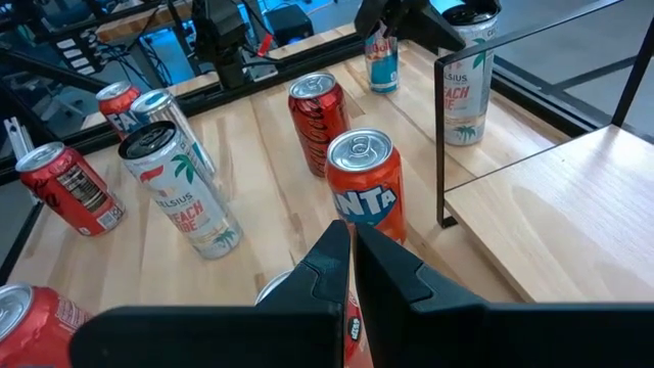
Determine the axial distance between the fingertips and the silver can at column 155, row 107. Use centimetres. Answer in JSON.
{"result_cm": 31.4}
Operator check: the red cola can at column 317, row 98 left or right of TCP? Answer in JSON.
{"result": "left"}
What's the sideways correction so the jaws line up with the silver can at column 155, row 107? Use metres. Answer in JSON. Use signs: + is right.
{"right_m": -0.220}
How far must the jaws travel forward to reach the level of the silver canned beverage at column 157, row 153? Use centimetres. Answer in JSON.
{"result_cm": 17.8}
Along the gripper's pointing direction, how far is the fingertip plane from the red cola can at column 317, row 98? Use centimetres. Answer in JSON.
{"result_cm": 26.8}
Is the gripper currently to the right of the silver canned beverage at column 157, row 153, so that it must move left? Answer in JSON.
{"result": true}
